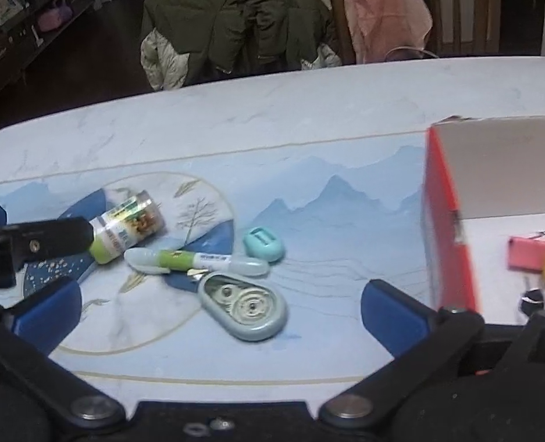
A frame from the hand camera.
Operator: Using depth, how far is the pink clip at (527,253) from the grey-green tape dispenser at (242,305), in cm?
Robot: I get 24.3 centimetres.
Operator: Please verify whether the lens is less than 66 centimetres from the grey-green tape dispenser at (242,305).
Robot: Yes
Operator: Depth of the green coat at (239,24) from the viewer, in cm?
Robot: Its depth is about 118.3 centimetres.
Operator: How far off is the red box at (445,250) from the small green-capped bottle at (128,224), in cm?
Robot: 28.7 centimetres
